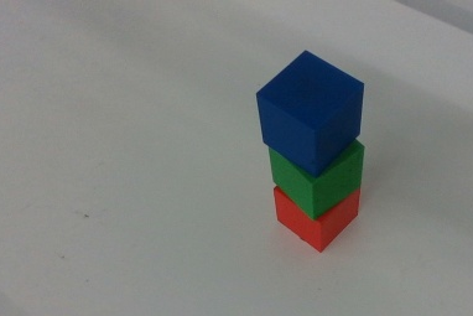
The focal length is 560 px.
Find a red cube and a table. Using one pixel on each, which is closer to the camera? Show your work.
Red cube: at (313, 223), depth ≈ 43.9 cm
Table: at (135, 149), depth ≈ 52.7 cm
Depths: 43.9 < 52.7
Closer to the camera: red cube
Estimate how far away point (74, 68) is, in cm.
58.3
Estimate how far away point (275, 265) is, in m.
0.461
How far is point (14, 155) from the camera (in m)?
0.531
